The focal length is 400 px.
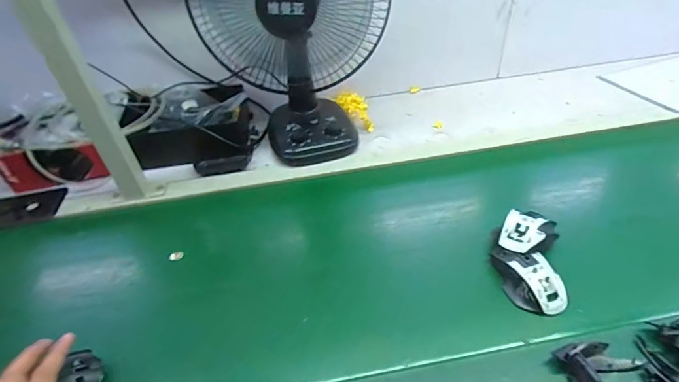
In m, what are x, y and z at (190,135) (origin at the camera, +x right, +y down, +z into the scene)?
(-0.314, -0.117, 0.846)

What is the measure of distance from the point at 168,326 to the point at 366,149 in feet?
1.73

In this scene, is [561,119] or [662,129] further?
[662,129]

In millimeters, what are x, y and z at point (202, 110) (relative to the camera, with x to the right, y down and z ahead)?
(-275, -162, 803)

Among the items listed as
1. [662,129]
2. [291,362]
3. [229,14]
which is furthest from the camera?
[662,129]

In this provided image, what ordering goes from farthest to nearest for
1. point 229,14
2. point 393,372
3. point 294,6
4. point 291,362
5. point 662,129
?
point 662,129, point 291,362, point 229,14, point 294,6, point 393,372

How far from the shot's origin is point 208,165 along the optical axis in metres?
0.81

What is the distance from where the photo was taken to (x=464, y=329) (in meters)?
0.99

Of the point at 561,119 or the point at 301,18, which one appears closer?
the point at 301,18

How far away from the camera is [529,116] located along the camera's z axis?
878 millimetres

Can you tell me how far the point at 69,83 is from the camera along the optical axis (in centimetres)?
62.3

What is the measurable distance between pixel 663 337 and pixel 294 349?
66.3 cm

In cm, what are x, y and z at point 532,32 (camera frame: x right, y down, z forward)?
(46.4, -38.1, 96.1)

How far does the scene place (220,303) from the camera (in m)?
0.85

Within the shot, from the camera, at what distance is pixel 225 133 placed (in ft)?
2.68

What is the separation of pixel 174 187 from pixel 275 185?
0.622 feet

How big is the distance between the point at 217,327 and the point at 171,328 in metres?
0.10

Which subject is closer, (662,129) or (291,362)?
(291,362)

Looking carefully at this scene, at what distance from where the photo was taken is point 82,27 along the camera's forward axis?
64.0 centimetres

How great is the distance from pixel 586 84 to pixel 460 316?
0.64m

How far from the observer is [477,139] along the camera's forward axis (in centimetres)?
83.5

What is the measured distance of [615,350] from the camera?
1.566 feet

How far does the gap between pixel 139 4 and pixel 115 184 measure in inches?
12.94
